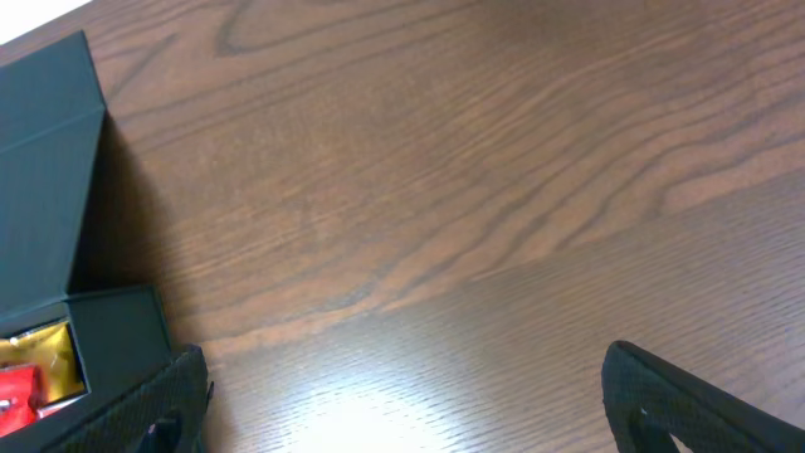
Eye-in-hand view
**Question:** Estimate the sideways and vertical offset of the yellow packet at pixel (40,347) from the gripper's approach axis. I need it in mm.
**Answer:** 299 millimeters left and 162 millimeters down

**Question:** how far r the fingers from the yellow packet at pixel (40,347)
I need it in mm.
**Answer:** 389 millimeters

